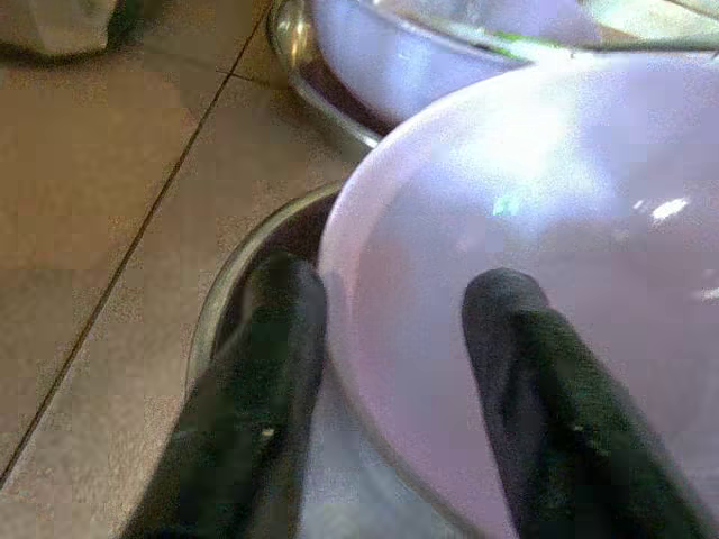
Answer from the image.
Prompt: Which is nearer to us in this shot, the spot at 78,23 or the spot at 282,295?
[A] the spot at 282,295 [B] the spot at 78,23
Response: A

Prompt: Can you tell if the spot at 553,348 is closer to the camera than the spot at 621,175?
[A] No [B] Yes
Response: B

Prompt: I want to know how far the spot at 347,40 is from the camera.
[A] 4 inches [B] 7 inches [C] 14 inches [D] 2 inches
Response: B

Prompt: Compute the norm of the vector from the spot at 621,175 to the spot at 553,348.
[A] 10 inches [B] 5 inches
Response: B

